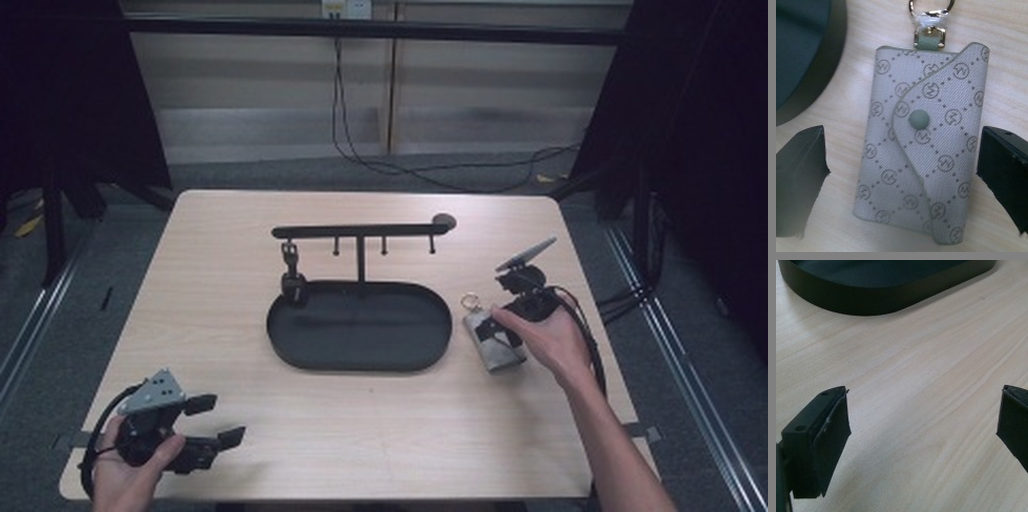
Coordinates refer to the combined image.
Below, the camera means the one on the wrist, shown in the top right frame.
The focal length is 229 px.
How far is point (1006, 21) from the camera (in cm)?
13.7
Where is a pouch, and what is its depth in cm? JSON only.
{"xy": [922, 152], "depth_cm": 11.8}
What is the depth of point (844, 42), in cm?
15.3
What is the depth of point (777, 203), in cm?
6.6
